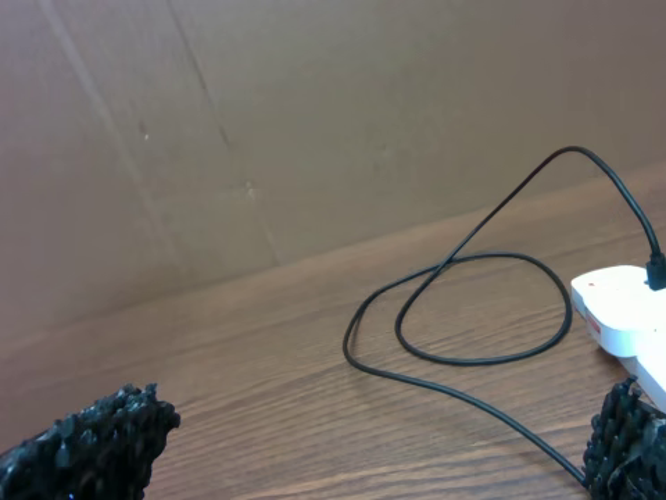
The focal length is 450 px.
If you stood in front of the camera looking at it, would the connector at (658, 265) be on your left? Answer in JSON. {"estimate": "yes"}
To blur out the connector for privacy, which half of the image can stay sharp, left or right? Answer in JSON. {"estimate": "left"}
